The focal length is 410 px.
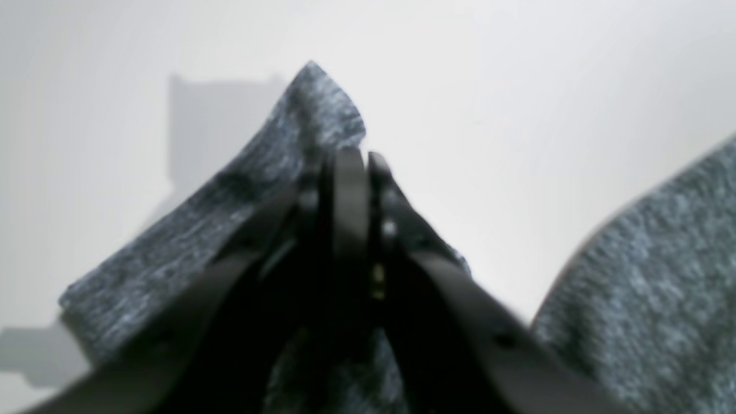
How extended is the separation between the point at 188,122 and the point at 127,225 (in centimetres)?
3.5

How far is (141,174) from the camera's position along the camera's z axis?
115mm

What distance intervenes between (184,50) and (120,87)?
0.068 ft

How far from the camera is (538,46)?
12.4cm

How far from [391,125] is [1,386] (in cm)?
13.4

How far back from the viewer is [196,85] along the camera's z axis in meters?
0.115

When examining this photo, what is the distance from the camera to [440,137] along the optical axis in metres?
0.124

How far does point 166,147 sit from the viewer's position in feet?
0.377

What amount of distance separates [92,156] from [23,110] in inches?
0.85

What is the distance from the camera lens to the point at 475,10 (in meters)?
0.123

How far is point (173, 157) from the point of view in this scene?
0.115 meters

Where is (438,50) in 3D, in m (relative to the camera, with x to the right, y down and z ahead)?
(0.020, -0.046, 0.123)

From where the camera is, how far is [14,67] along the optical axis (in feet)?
0.351

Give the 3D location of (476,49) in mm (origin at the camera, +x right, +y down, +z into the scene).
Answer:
(32, -46, 123)

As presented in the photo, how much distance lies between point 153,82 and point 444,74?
84 millimetres

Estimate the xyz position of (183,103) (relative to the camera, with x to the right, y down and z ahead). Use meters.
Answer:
(-0.053, -0.030, 0.114)

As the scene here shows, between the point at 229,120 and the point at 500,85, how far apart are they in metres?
0.080

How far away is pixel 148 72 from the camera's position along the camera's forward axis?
112 millimetres
